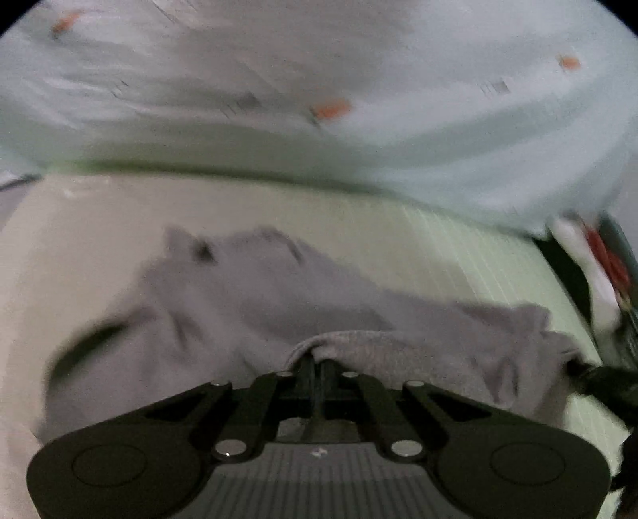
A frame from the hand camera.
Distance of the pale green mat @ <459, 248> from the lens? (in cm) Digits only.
50.8
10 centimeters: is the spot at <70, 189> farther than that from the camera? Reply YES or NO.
YES
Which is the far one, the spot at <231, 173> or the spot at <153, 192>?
spot at <231, 173>
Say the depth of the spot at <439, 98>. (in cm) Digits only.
38.5
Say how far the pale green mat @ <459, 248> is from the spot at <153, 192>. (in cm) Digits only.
53.8
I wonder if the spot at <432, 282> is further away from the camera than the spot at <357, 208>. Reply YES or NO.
NO
